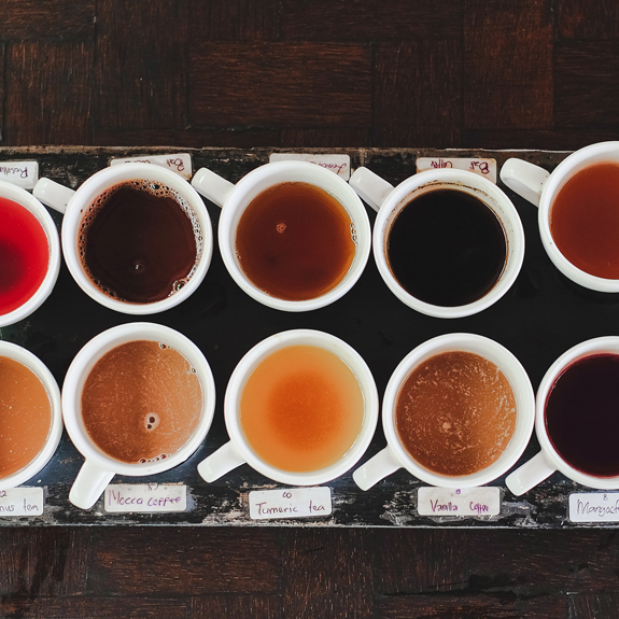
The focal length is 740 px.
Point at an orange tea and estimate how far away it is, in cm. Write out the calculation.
Location: (301, 409)
Opposite edges: (284, 470), (319, 348)
Size in pixels = sqrt((319 - 284)**2 + (470 - 348)**2) = 127 px
Real size ~ 5.5 cm
Depth = focal length * real size / size in pixels = 740 * 5.5 / 127 = 32.0 cm
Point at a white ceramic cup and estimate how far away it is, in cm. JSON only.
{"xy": [592, 155], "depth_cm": 31.6}
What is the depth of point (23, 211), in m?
0.313
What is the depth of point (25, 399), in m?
0.314
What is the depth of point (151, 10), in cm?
41.5
